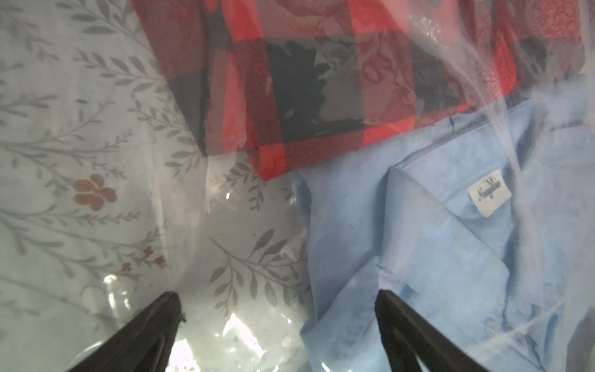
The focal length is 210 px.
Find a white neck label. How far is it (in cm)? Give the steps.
Pixel: (489, 195)
Edges: (481, 178), (499, 206)
Size in pixels = √((499 − 481)² + (206 − 178)²) = 33 px
Physical size ≈ 2.2 cm
Distance = focal length × physical size ÷ size in pixels = 210 × 2.2 ÷ 33 = 14.0 cm
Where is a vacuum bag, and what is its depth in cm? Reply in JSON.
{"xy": [257, 332], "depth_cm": 10.5}
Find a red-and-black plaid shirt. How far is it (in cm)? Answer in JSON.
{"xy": [321, 96], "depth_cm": 10.4}
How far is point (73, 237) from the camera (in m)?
0.084
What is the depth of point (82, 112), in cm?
8.5
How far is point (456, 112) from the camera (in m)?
0.123
